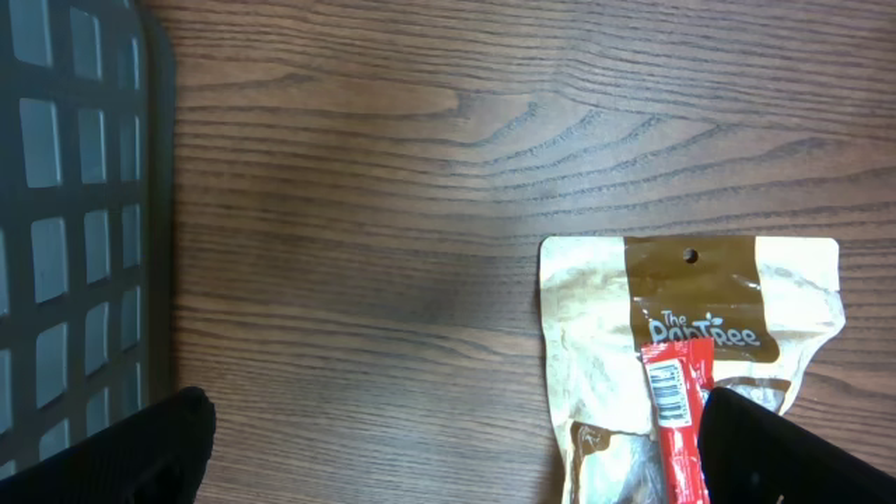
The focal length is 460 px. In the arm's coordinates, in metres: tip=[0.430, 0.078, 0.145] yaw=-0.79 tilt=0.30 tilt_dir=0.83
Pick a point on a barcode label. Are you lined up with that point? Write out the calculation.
Barcode label: at (664, 371)
Where the gripper would land: (450, 270)
Offset right in the picture: about 0.105 m
Offset up in the picture: about -0.042 m
Picture right, in the arm's axes = (cos(yaw), sin(yaw)) = (cos(-0.79), sin(-0.79)) = (0.704, -0.710)
Picture up, in the arm's axes = (-sin(yaw), cos(yaw)) = (0.710, 0.704)
Move = offset right * picture right + offset up * picture up = 0.105 * (0.704, -0.710) + (-0.042) * (0.710, 0.704) = (0.044, -0.104) m
Target = tip + move = (0.430, 0.078) + (0.044, -0.104) = (0.474, -0.026) m
Distance to move = sqrt(0.044^2 + (-0.104)^2) = 0.113 m
Lined up (within 0.02 m)? 0.113 >= 0.02, so no
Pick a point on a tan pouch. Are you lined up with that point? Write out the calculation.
Tan pouch: at (742, 291)
Where the gripper would land: (450, 270)
Offset right in the picture: about 0.153 m
Offset up in the picture: about -0.007 m
Picture right, in the arm's axes = (cos(yaw), sin(yaw)) = (cos(-0.79), sin(-0.79)) = (0.704, -0.710)
Picture up, in the arm's axes = (-sin(yaw), cos(yaw)) = (0.710, 0.704)
Move = offset right * picture right + offset up * picture up = 0.153 * (0.704, -0.710) + (-0.007) * (0.710, 0.704) = (0.103, -0.114) m
Target = tip + move = (0.430, 0.078) + (0.103, -0.114) = (0.533, -0.036) m
Distance to move = sqrt(0.103^2 + (-0.114)^2) = 0.154 m
Lined up (within 0.02 m)? 0.154 >= 0.02, so no
